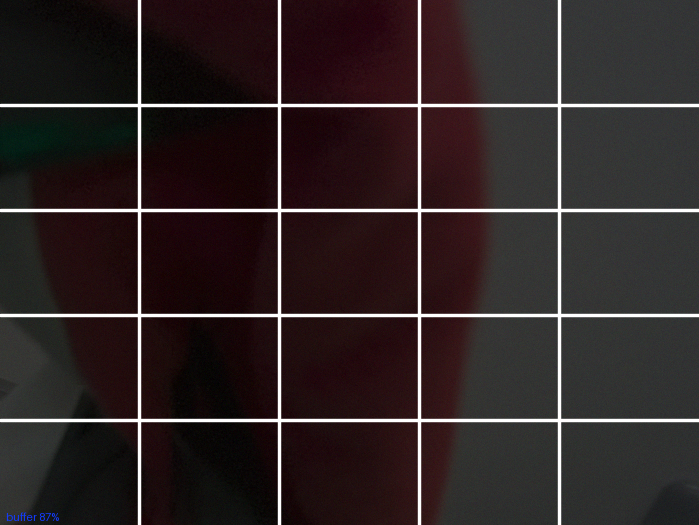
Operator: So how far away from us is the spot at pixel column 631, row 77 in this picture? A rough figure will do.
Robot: 53 centimetres
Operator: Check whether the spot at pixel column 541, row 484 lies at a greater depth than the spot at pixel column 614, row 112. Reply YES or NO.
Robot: YES
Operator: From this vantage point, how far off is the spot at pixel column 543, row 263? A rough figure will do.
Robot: 59 centimetres
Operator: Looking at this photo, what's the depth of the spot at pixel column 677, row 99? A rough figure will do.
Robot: 54 centimetres
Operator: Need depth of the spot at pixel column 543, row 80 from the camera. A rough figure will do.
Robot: 54 centimetres
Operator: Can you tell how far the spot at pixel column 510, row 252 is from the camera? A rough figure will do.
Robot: 59 centimetres
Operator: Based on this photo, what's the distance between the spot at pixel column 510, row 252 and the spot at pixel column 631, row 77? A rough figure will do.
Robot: 15 centimetres
